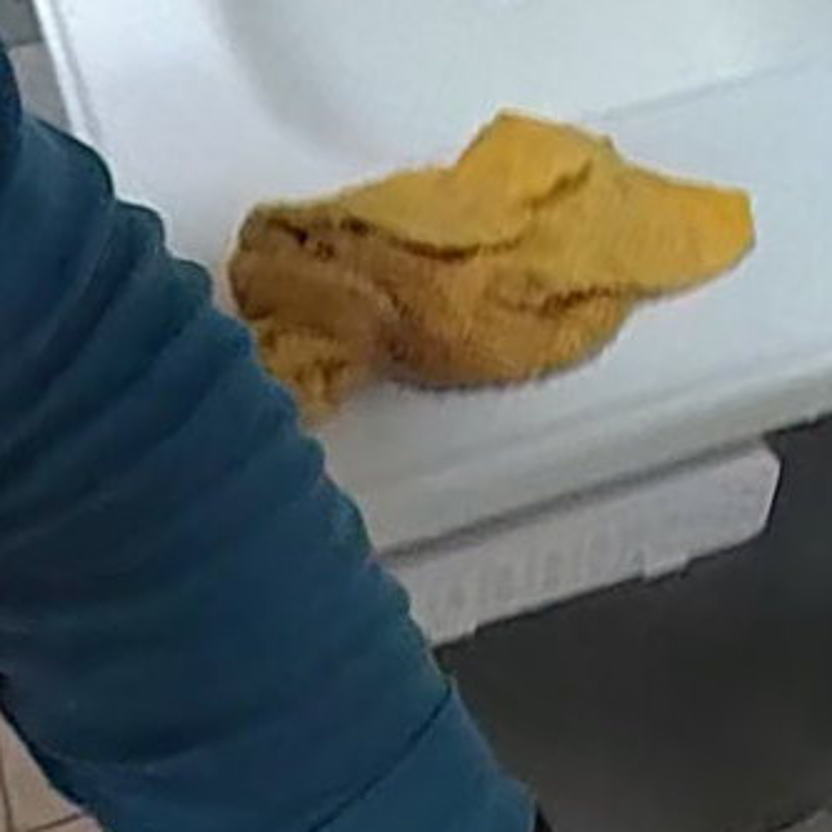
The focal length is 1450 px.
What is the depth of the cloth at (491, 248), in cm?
52.3
